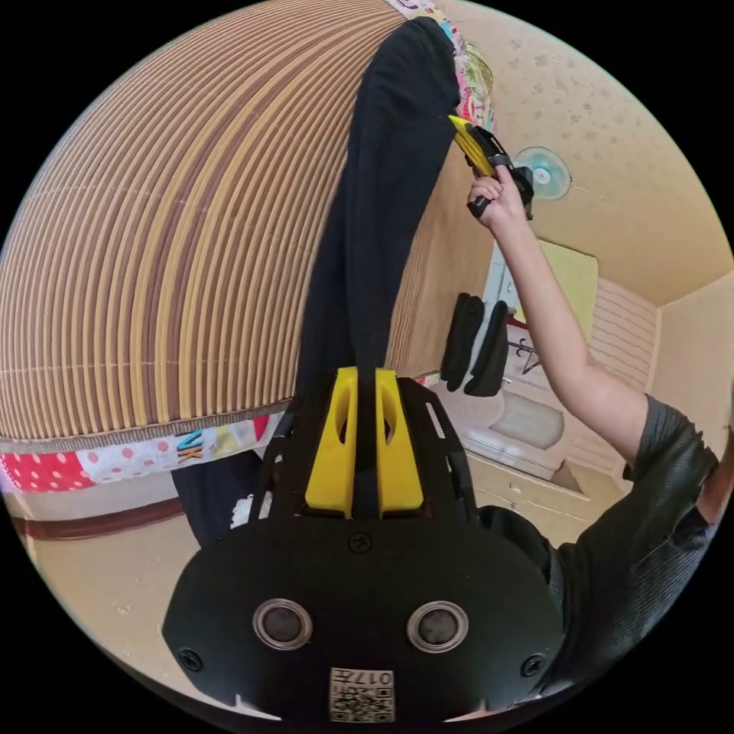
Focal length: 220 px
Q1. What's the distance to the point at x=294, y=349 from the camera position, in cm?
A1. Roughly 22.4 centimetres.

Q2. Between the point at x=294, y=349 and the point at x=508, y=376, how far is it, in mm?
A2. Roughly 2358 millimetres.

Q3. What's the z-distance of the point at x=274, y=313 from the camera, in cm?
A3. Roughly 19.2 centimetres.

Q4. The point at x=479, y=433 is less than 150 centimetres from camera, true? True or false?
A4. False.

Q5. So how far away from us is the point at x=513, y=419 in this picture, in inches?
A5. Roughly 80.8 inches.

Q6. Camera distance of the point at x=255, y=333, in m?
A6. Roughly 0.181 metres.

